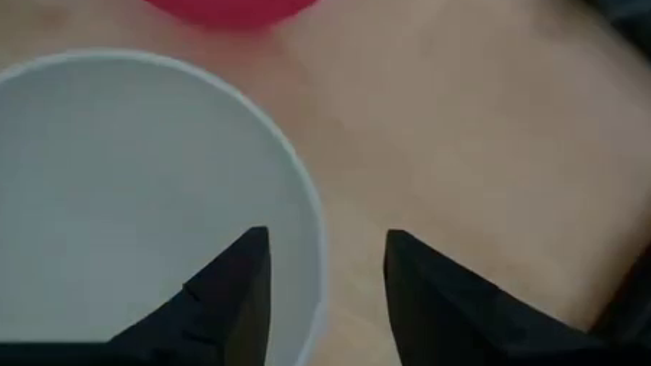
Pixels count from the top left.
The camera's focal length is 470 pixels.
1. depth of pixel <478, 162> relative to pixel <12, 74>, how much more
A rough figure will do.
5 in.
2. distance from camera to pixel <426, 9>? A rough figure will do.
10 in.
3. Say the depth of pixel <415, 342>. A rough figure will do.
3 in.
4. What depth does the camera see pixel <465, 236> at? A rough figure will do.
10 in.
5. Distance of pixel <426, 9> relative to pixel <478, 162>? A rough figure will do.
3 in.
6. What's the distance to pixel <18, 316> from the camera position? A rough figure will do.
7 in.
